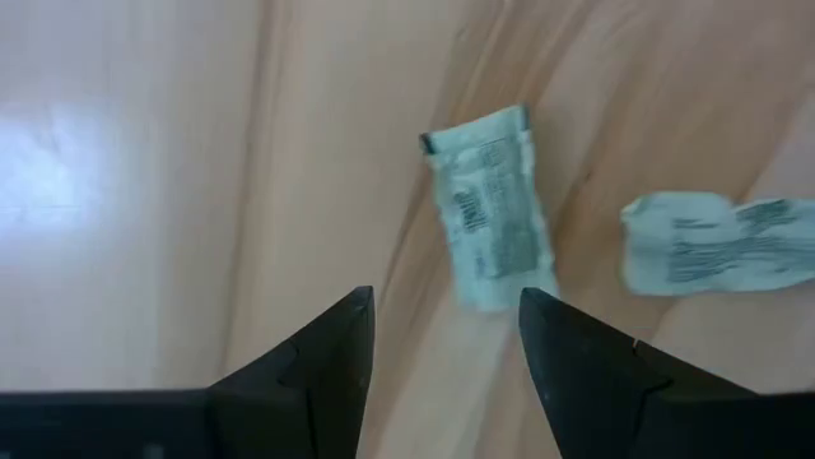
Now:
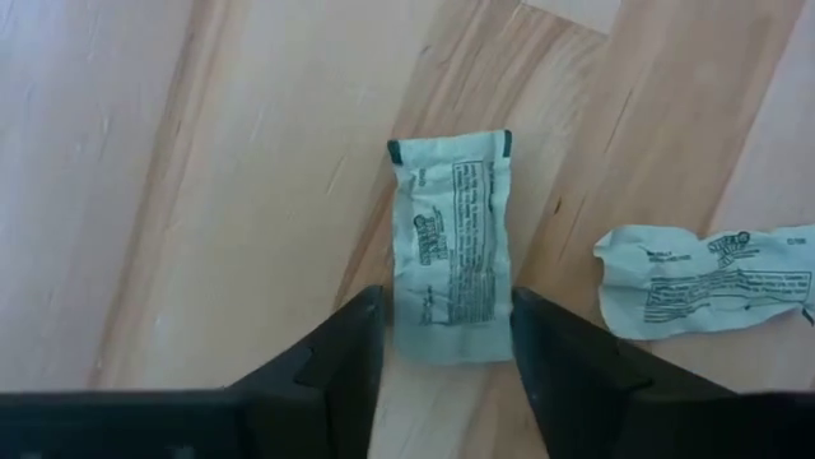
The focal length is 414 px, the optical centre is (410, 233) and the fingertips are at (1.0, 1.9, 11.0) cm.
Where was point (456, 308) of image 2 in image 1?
[502, 265]
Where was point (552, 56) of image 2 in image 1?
[590, 24]
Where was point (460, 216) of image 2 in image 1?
[493, 188]
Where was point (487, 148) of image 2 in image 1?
[507, 126]
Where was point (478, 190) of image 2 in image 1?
[505, 164]
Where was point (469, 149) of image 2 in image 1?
[491, 131]
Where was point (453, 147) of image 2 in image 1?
[477, 131]
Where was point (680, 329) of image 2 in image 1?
[707, 287]
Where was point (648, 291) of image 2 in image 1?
[674, 254]
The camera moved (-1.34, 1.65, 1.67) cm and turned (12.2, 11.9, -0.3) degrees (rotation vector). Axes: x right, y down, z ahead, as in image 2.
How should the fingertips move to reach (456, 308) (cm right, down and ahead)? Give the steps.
Match in image 1: (502, 265)
Lens distortion: small
Without the rotation = (502, 265) rotated by (-12.2, -11.9, 0.3) degrees = (416, 355)
Parallax in y = 355 - 308 = 47 px
Pixels from centre = 355 - 233 = 122 px
Depth = (focal length * move down - pixels from centre * move ahead) / parallax = (414 * 1.65 - 122 * 1.67) / 47 = (683.1 - 203.74) / 47 = 479.36 / 47 = 10.2 cm
Right of the camera = (x - centre x) * depth / focal length = (456 - 410) * 10.2 / 414 = 1.1 cm
Down from the camera = (y - centre y) * depth / focal length = (308 - 233) * 10.2 / 414 = 1.8 cm
From the fingertips = (right, down, depth) - fingertips = (1.1, 1.8, 10.2) - (1.0, 1.9, 11.0) = (0.1, -0.1, -0.8) cm
Between the fingers? yes
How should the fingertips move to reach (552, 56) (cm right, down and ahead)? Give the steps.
Match in image 1: (590, 24)
Lens distortion: small
Without the rotation = (590, 24) rotated by (-12.2, -11.9, 0.3) degrees = (486, 135)
Parallax in y = 135 - 56 = 79 px
Pixels from centre = 135 - 233 = -98 px
Depth = (focal length * move down - pixels from centre * move ahead) / parallax = (414 * 1.65 - (-98) * 1.67) / 79 = (683.1 - (-163.66)) / 79 = 846.76 / 79 = 10.7 cm
Right of the camera = (x - centre x) * depth / focal length = (552 - 410) * 10.7 / 414 = 3.7 cm
Down from the camera = (y - centre y) * depth / focal length = (56 - 233) * 10.7 / 414 = -4.6 cm
From the fingertips = (right, down, depth) - fingertips = (3.7, -4.6, 10.7) - (1.0, 1.9, 11.0) = (2.7, -6.5, -0.3) cm
Between the fingers? no
